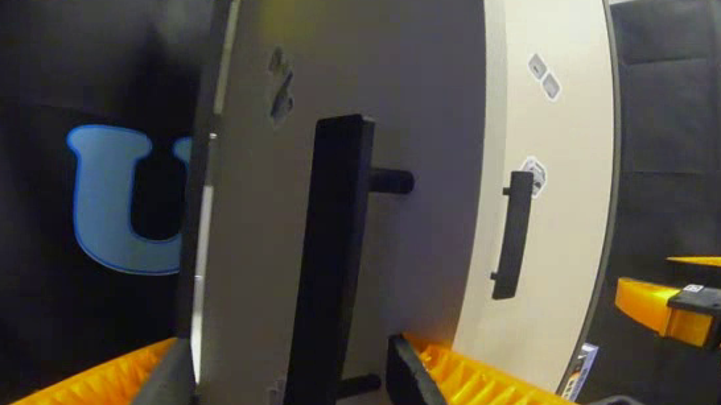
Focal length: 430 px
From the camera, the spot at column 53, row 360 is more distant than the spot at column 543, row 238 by 19.1 cm.
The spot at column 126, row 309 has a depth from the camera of 74.3 cm.
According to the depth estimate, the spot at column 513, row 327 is 46.3 cm from the camera.
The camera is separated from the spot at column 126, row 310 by 74.4 cm.
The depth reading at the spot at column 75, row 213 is 67.0 cm.
